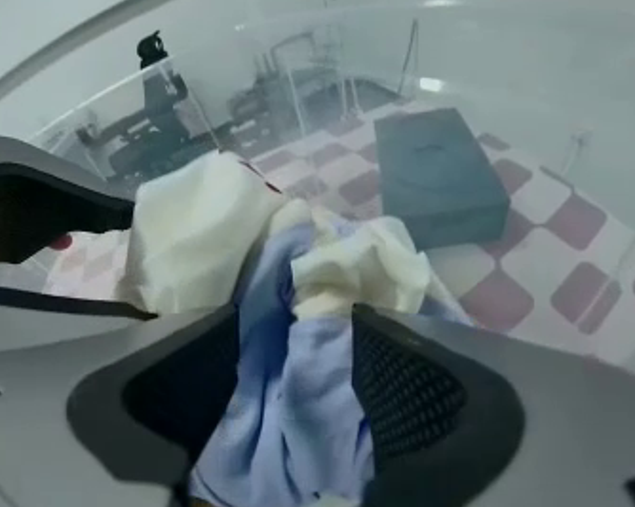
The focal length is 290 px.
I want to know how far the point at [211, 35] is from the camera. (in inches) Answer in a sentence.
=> The distance between the lens and the point at [211, 35] is 70 inches.
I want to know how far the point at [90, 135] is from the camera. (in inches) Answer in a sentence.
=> The distance between the lens and the point at [90, 135] is 12 inches.
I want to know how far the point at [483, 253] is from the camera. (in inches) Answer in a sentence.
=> The distance between the lens and the point at [483, 253] is 14 inches.
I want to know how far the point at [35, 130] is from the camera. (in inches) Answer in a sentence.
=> The distance between the lens and the point at [35, 130] is 69 inches.
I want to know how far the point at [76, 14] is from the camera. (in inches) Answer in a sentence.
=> The distance between the lens and the point at [76, 14] is 48 inches.
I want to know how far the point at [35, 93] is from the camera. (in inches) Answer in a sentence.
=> The distance between the lens and the point at [35, 93] is 61 inches.
